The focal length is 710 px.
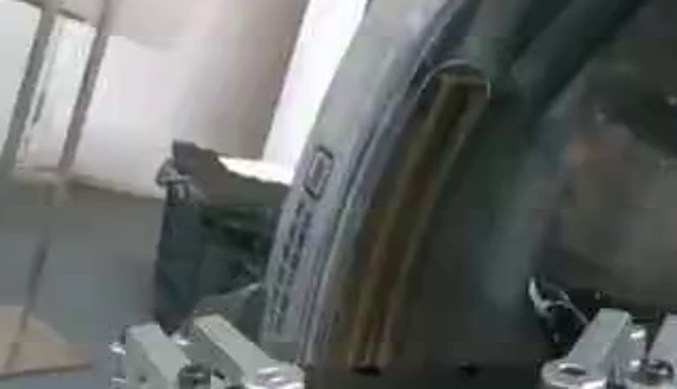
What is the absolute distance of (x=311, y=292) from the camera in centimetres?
32.1

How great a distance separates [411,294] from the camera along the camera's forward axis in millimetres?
331

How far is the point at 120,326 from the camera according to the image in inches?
69.76

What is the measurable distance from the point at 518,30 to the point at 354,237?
0.113m

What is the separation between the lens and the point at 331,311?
321 mm

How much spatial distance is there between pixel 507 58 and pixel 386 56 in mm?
52

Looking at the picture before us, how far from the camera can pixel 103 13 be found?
1430 millimetres

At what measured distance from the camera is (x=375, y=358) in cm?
33.3

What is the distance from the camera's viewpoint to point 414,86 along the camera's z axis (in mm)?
294

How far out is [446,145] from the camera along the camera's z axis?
30.6 cm

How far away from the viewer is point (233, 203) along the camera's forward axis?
1.664m

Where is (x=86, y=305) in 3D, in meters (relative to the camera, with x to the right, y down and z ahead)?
(-0.639, 0.277, 1.851)

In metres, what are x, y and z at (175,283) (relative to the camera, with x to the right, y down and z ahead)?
(-0.395, 0.214, 1.765)

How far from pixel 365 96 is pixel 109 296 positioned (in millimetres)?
1789

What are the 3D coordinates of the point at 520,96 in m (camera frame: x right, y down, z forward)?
(0.080, -0.043, 0.304)
